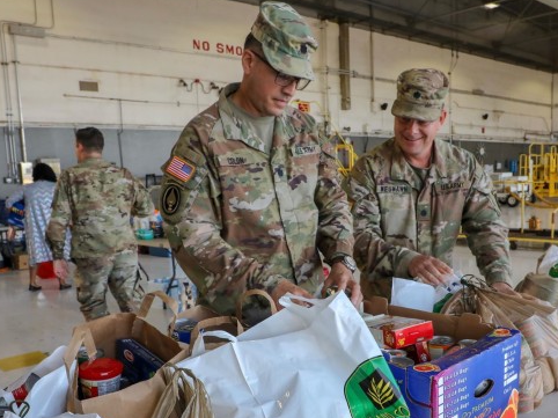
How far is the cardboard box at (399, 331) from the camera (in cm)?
114.0
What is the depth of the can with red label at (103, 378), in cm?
91.4
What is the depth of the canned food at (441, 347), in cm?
110.5
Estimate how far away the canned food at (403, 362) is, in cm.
98.6
